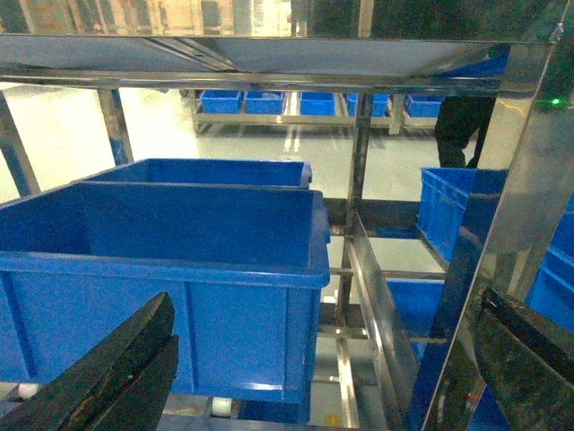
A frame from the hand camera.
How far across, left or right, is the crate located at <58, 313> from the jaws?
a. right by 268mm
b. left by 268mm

b

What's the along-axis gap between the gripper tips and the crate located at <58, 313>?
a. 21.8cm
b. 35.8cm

a

